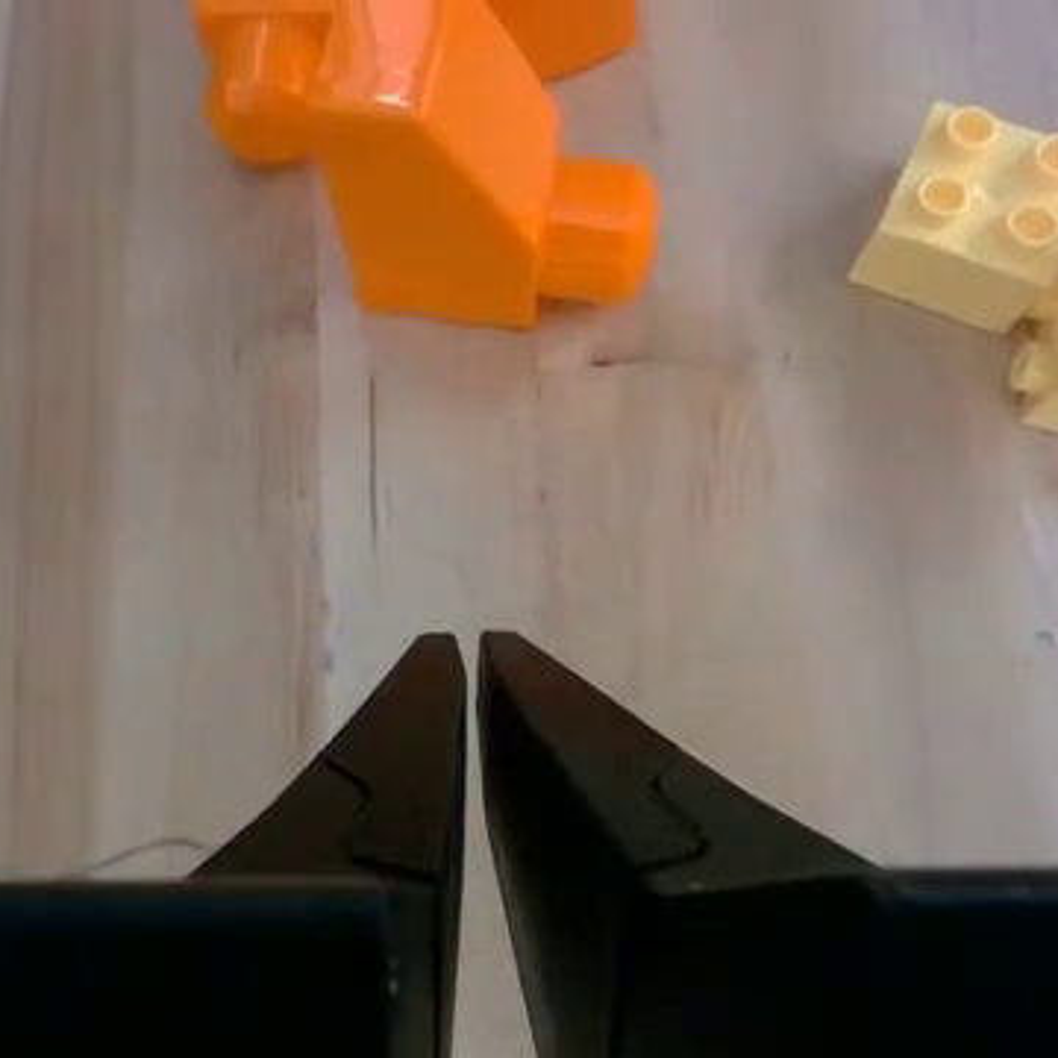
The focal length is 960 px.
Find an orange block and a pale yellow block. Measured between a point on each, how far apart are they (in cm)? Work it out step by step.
Orange block: pixel (495, 224), depth ~ 16.8 cm
Pale yellow block: pixel (971, 239), depth ~ 17.5 cm
Gap across the image ~ 8.9 cm
Depth gap = 17.5 - 16.8 = 0.7 cm
Total distance = sqrt(gap across the image**2 + depth gap**2) = sqrt(8.9**2 + 0.7**2) = 8.9 cm
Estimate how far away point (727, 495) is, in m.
0.186
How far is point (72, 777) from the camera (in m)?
0.184
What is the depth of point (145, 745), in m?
0.184
